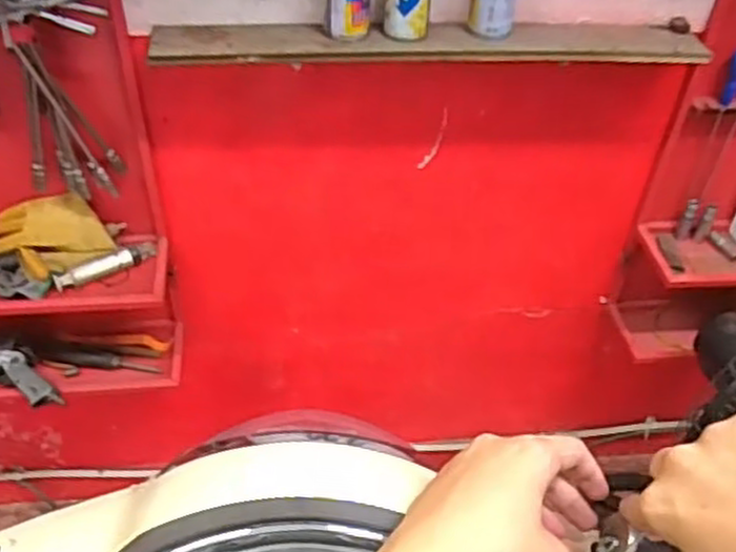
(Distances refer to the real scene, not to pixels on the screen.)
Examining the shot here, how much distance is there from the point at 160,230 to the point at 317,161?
0.936 feet

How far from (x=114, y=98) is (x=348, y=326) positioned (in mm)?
609

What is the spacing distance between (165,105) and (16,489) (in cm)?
103.0

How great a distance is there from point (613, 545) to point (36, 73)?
94.8 centimetres

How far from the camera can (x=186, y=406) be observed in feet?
5.217

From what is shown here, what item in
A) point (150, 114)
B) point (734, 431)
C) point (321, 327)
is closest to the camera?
point (734, 431)

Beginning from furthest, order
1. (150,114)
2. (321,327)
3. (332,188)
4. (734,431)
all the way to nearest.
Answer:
(321,327) → (332,188) → (150,114) → (734,431)

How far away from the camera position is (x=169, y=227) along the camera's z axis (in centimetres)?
135.3

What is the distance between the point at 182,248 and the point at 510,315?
25.48 inches

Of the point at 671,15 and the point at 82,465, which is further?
the point at 82,465

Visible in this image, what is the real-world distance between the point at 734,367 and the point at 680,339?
35.7 cm

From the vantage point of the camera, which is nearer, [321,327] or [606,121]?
[606,121]

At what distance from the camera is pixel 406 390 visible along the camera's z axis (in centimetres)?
168.9

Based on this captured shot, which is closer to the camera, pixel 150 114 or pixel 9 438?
pixel 150 114

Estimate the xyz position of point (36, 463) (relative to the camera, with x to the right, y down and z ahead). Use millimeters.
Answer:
(-733, 418, 1705)

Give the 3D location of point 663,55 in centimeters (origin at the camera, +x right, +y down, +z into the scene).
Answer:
(42.5, -30.7, 119.0)

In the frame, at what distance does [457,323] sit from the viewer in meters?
1.592

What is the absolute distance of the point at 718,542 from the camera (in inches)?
13.49

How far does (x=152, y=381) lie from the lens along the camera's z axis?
1.389 m

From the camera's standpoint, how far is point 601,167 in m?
1.453

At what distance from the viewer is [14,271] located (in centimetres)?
126.1

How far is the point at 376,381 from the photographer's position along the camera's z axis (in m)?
1.662

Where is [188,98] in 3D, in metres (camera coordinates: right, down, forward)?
(-0.266, -0.254, 1.238)
